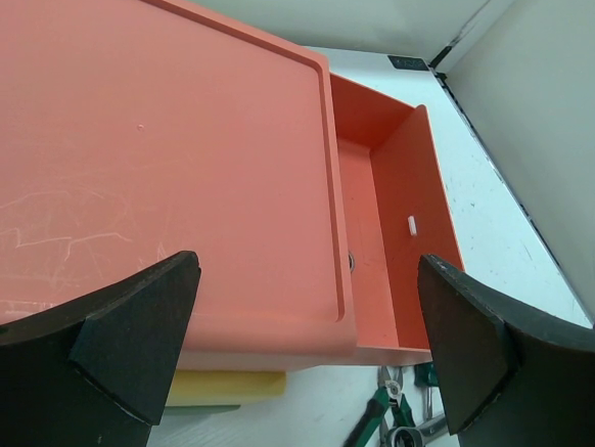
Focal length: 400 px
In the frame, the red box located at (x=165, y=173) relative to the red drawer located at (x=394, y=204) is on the left.
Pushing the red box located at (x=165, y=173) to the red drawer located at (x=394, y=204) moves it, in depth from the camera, farther
